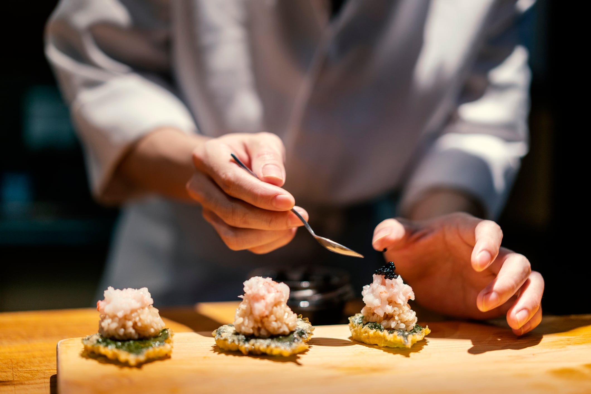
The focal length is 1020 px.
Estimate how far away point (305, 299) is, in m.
0.742
